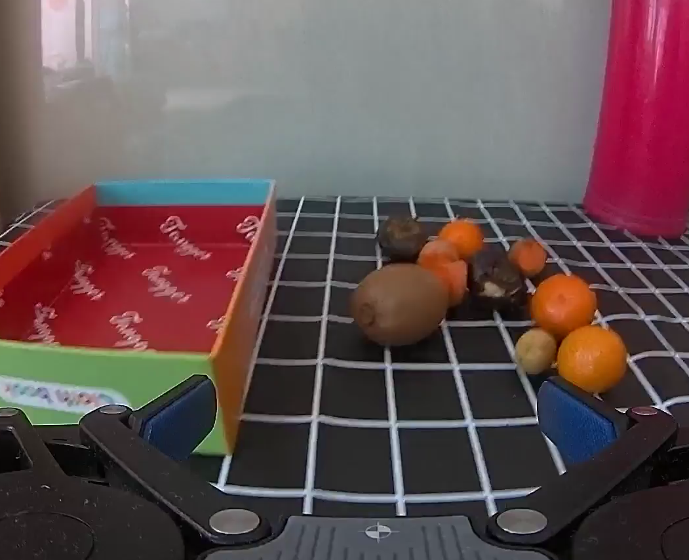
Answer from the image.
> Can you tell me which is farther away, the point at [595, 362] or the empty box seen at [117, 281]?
the empty box seen at [117, 281]
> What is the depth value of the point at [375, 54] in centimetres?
50.3 cm
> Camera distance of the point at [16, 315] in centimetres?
27.0 cm
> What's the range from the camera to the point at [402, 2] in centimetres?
47.5 cm
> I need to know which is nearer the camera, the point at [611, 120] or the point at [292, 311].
the point at [292, 311]
